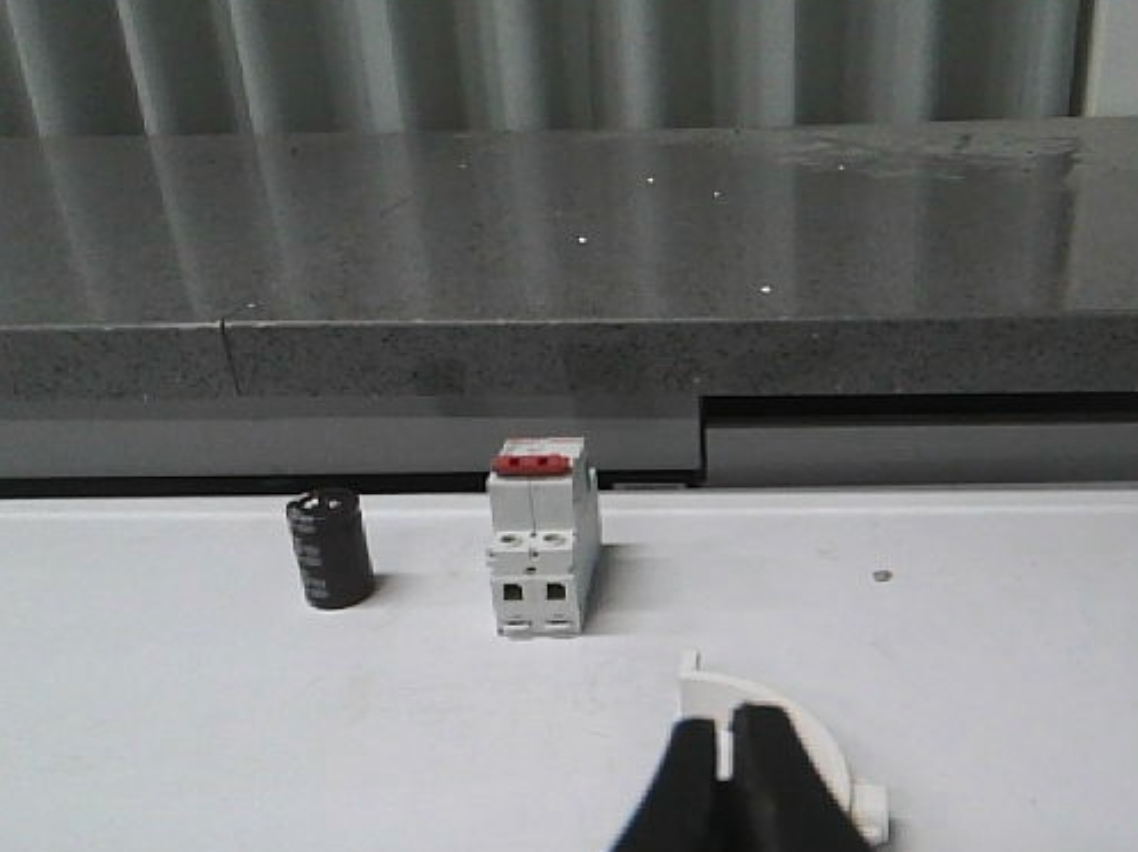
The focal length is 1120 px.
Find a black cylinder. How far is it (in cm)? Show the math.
Location: (328, 534)
Opposite edges: (319, 491), (344, 606)
Apparent span = sqrt((344 - 319)^2 + (606 - 491)^2) = 118 px
Actual span ≈ 5.1 cm
Depth = focal length * actual span / apparent span = 1120 * 5.1 / 118 = 48.4 cm
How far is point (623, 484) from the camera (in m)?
0.602
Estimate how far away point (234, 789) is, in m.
0.395
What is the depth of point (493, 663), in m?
0.457
